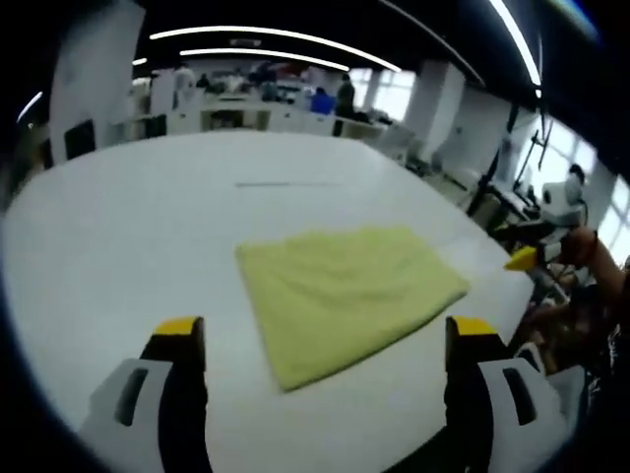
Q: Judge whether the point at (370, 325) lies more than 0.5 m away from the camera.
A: no
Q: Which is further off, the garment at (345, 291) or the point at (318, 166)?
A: the point at (318, 166)
